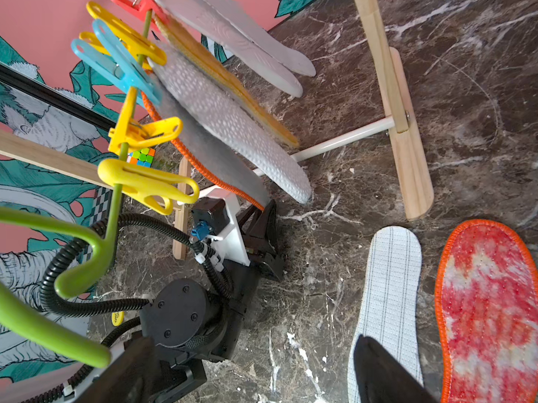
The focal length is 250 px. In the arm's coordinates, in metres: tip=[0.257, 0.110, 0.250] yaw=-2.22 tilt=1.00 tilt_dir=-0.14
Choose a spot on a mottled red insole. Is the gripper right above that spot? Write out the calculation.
Mottled red insole: pixel (491, 300)
Where the gripper would land: (386, 323)
Error right in the image: about 0.091 m
Error up in the image: about 0.021 m
Image right, in the arm's axes = (cos(yaw), sin(yaw)) = (cos(-2.22), sin(-2.22)) = (-0.605, -0.797)
Image up, in the arm's axes = (-sin(yaw), cos(yaw)) = (0.797, -0.605)
Move = error right * image right + error up * image up = 0.091 * (-0.605, -0.797) + 0.021 * (0.797, -0.605) = (-0.038, -0.085) m
Target = tip + move = (0.257, 0.110) + (-0.038, -0.085) = (0.219, 0.025) m
Length of the move = sqrt((-0.038)^2 + (-0.085)^2) = 0.093 m
Lined up (within 0.02 m)? 0.093 >= 0.02, so no
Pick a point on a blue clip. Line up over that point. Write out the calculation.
Blue clip: pixel (125, 74)
Where the gripper would land: (386, 323)
Error right in the image: about -0.085 m
Error up in the image: about 0.154 m
Image right, in the arm's axes = (cos(yaw), sin(yaw)) = (cos(-2.22), sin(-2.22)) = (-0.605, -0.797)
Image up, in the arm's axes = (-sin(yaw), cos(yaw)) = (0.797, -0.605)
Move = error right * image right + error up * image up = -0.085 * (-0.605, -0.797) + 0.154 * (0.797, -0.605) = (0.174, -0.025) m
Target = tip + move = (0.257, 0.110) + (0.174, -0.025) = (0.431, 0.085) m
Length of the move = sqrt(0.174^2 + (-0.025)^2) = 0.176 m
Lined up to begin with (within 0.02 m)? 0.176 >= 0.02, so no
